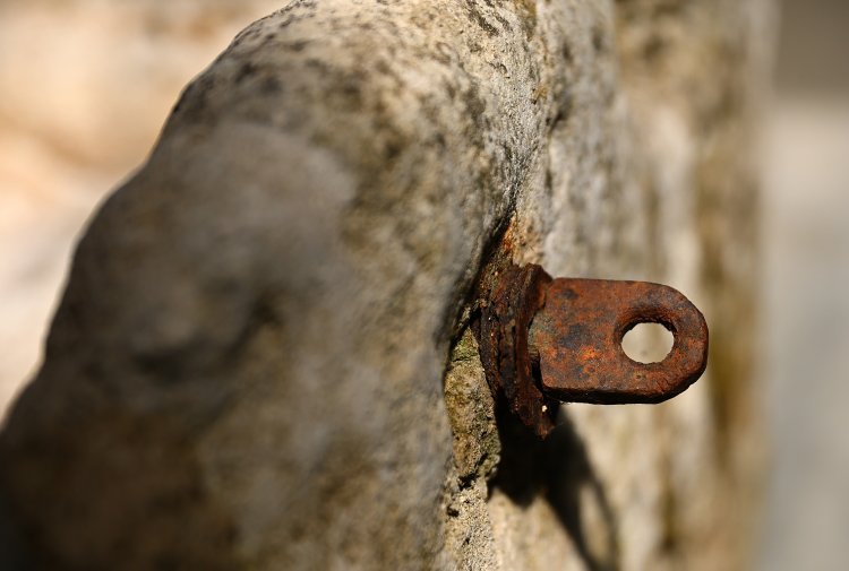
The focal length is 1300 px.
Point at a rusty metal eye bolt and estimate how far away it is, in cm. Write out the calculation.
Pixel: (581, 342)
Opposite edges: (477, 337), (705, 348)
Size in pixels = sqrt((705 - 477)^2 + (348 - 337)^2) = 228 px
Actual size ≈ 7.0 cm
Distance = focal length * actual size / size in pixels = 1300 * 7.0 / 228 = 39.9 cm
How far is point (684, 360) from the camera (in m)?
0.39
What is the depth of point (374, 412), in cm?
34.4
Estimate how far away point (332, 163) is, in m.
0.34
